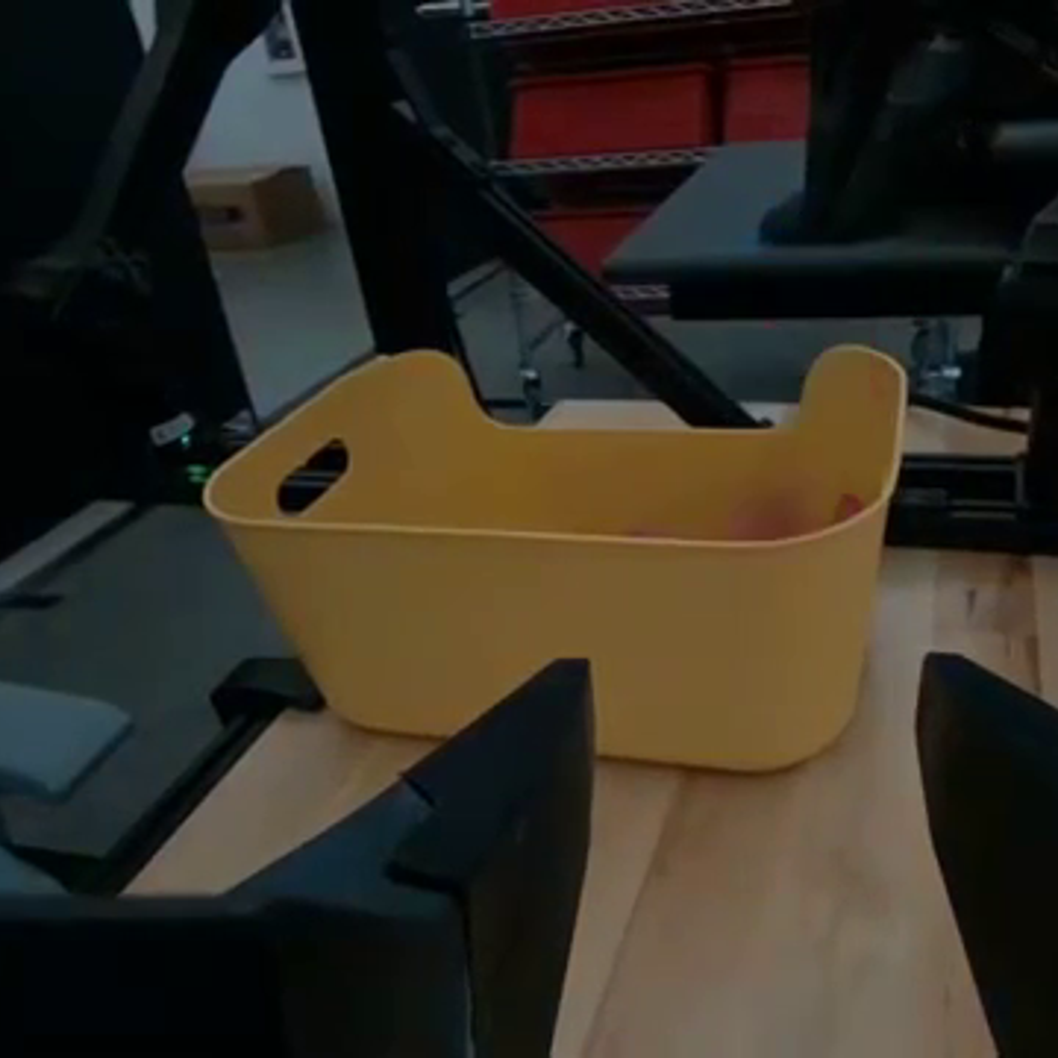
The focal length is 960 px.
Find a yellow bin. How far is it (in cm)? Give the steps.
Location: (501, 548)
Edges: (242, 558), (877, 558)
Size in pixels = 877 - 242 = 635 px
True size ~ 23.8 cm
Distance from the camera = focal length * true size / size in pixels = 960 * 23.8 / 635 = 36.0 cm
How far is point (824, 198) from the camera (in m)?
0.339
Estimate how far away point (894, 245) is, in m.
0.767
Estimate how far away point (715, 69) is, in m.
2.194
